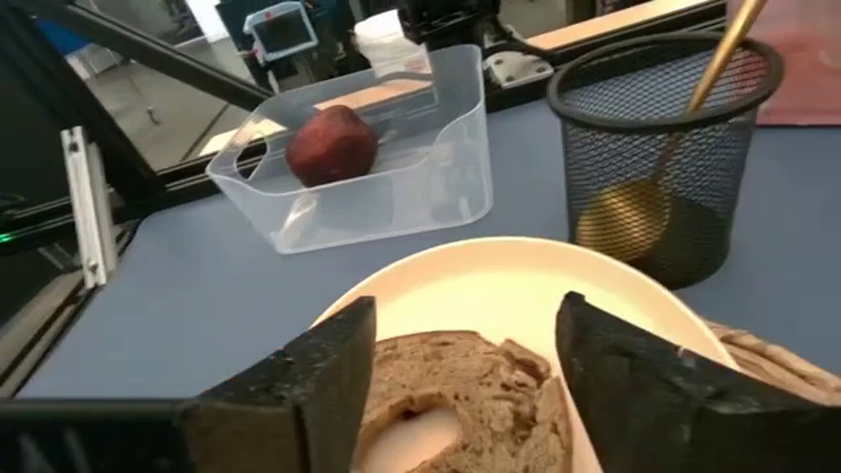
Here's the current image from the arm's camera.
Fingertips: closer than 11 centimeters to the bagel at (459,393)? yes
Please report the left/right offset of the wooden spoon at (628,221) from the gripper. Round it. right: 8 centimeters
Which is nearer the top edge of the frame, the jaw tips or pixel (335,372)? the jaw tips
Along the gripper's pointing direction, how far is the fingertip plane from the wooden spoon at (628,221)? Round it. 9 centimeters
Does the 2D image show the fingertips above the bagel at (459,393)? yes
